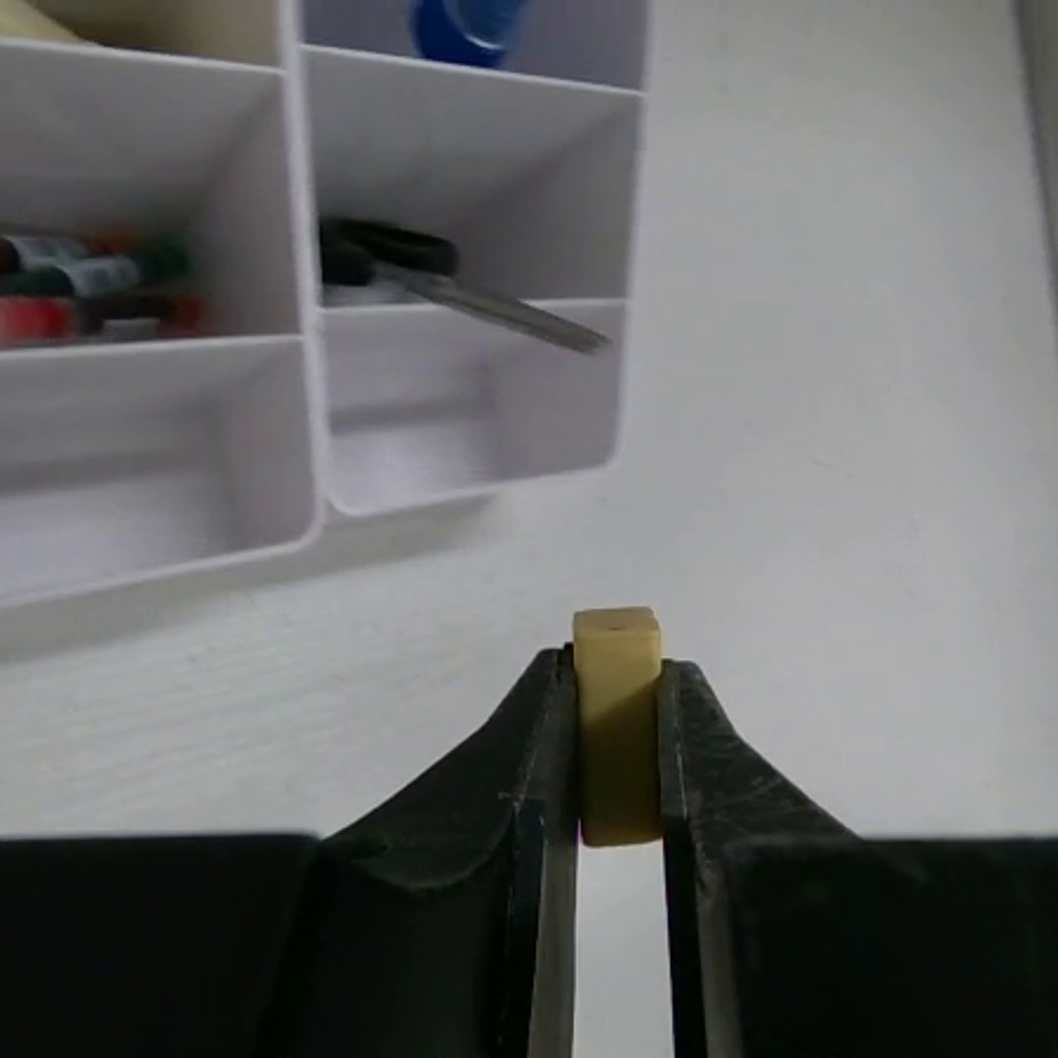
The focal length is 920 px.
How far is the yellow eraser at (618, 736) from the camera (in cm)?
13.7
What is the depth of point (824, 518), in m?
0.449
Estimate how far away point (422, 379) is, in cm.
31.5
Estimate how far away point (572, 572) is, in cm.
36.1
